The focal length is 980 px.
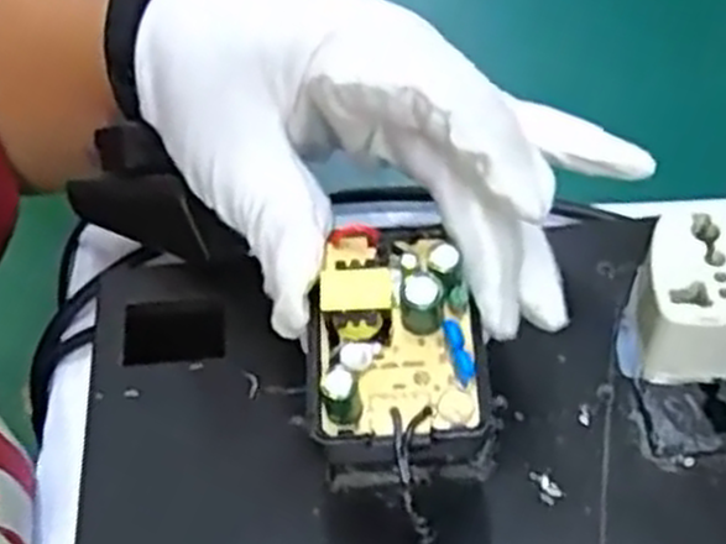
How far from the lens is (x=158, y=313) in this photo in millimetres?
310

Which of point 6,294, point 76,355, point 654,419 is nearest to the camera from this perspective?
point 654,419

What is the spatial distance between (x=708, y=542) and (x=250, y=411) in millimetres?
130

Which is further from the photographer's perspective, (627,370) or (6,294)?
(6,294)

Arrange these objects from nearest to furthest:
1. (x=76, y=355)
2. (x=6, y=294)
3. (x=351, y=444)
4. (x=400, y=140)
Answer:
(x=351, y=444) < (x=400, y=140) < (x=76, y=355) < (x=6, y=294)

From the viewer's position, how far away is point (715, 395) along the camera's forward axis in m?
0.269

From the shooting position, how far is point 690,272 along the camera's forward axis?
0.842ft

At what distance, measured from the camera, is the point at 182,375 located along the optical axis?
0.288 meters

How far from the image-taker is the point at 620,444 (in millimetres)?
267

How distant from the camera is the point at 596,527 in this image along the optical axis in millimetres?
252

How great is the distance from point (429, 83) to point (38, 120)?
0.229 m

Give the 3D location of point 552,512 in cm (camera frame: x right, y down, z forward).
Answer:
(5.0, 6.4, 25.7)

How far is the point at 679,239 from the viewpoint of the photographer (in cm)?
26.4

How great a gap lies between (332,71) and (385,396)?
76 mm

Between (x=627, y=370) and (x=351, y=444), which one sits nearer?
(x=351, y=444)

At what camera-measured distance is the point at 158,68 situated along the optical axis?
0.277 metres

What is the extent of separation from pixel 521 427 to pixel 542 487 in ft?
0.060

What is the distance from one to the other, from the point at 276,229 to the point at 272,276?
0.011 metres

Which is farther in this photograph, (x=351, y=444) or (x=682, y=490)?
(x=682, y=490)

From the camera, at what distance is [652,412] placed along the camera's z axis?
26.7 centimetres

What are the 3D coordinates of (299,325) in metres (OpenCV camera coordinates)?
(-0.015, 0.013, 0.228)

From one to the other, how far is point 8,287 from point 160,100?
0.556 feet

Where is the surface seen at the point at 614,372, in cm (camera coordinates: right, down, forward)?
(7.2, 2.9, 27.9)
